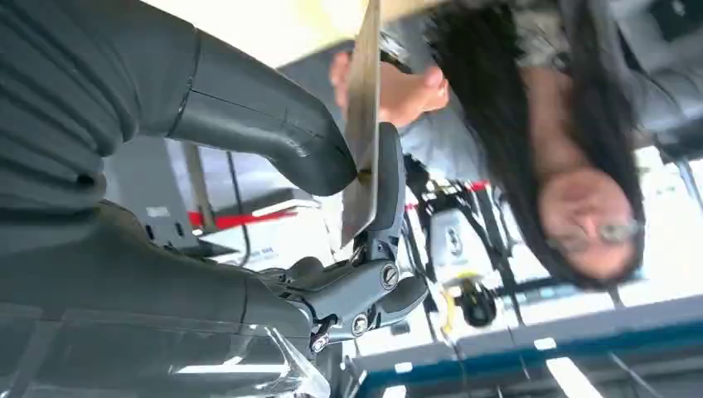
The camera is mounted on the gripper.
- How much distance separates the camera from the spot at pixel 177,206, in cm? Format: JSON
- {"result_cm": 107.3}
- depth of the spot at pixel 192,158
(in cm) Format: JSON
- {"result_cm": 135.4}
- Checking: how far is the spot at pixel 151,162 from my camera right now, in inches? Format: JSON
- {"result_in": 41.0}
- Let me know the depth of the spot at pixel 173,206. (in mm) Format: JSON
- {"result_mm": 1063}
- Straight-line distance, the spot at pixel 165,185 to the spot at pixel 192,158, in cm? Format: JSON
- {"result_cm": 32.3}
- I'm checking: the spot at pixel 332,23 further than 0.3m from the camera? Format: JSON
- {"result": true}
